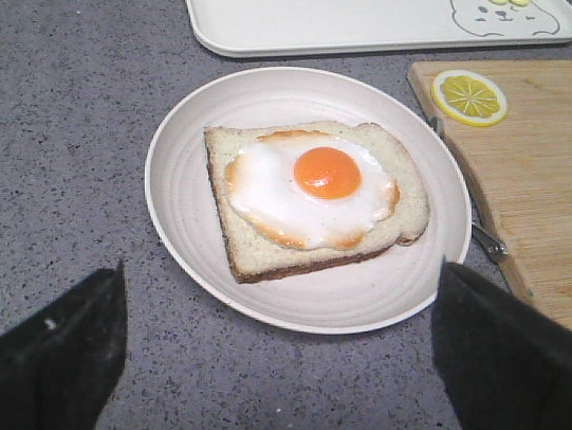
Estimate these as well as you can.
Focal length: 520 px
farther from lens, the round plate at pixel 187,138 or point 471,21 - point 471,21
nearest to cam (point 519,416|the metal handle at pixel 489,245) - point 519,416
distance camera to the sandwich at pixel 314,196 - 12.1 in
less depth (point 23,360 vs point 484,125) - point 23,360
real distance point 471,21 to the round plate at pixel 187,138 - 12.6 in
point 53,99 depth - 13.8 in
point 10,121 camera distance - 13.1 in
